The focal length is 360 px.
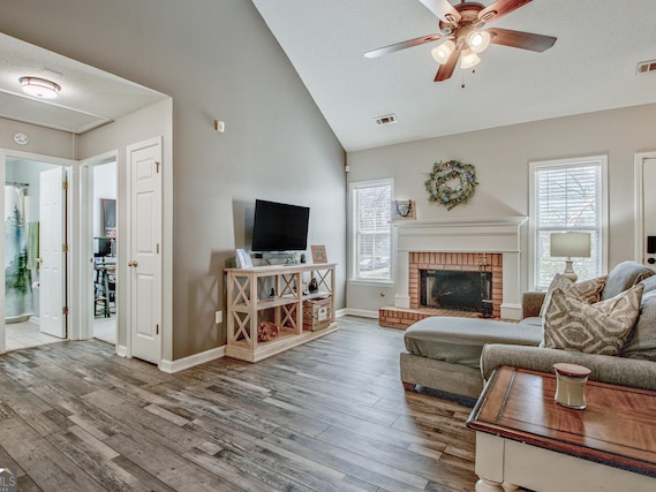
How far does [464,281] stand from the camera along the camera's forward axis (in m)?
5.19

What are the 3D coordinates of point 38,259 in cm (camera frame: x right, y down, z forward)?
(-376, 18, 453)

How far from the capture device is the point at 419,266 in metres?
5.42

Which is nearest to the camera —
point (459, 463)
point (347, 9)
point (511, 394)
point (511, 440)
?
point (511, 440)

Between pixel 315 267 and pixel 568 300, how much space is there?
120 inches

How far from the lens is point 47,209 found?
4443 mm

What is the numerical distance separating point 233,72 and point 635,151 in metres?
4.58

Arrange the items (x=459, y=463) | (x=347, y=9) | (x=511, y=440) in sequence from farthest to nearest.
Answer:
(x=347, y=9) → (x=459, y=463) → (x=511, y=440)

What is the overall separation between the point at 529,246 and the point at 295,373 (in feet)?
11.3

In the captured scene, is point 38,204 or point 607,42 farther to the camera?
point 38,204

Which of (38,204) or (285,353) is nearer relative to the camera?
(285,353)

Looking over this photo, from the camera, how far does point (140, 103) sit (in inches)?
133

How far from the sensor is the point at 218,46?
375cm

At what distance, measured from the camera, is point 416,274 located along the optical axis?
5427 mm

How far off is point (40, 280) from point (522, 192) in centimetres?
639

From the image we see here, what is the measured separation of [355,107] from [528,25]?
2200 mm

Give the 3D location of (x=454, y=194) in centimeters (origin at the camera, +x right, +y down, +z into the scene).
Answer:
(177, -73, 515)

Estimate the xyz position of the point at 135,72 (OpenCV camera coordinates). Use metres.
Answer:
(-1.64, -1.48, 3.01)

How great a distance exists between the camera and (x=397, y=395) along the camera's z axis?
9.26 feet

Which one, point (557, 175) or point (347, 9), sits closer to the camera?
point (347, 9)

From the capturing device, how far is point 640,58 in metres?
3.66

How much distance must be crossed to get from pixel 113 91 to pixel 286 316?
297 cm

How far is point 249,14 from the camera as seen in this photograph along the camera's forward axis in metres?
4.13
